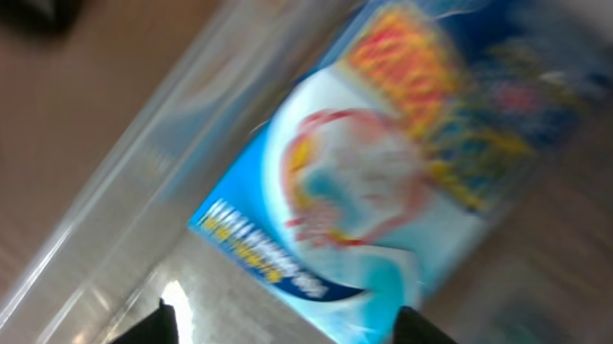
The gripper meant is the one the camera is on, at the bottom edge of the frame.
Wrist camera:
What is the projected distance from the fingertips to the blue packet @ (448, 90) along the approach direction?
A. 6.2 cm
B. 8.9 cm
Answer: B.
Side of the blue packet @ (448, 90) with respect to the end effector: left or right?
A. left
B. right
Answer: B.
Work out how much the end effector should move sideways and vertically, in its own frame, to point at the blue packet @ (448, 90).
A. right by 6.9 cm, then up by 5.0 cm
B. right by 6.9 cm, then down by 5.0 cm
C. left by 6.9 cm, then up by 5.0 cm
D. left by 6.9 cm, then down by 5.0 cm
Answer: A.
